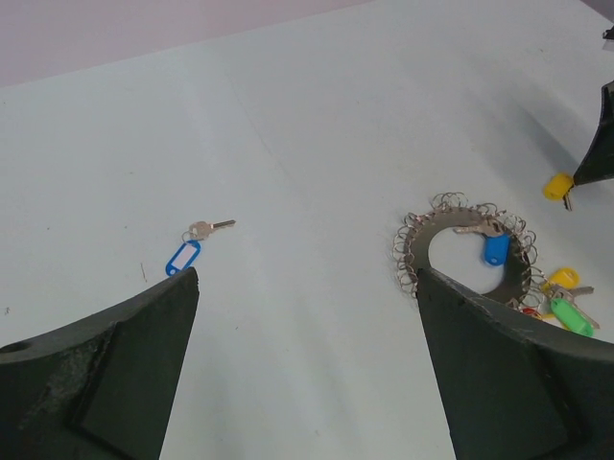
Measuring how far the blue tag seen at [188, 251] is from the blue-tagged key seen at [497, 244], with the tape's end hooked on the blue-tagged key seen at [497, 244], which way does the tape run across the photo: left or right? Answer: Left
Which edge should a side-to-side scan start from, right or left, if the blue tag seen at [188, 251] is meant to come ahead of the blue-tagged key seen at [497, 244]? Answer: Left
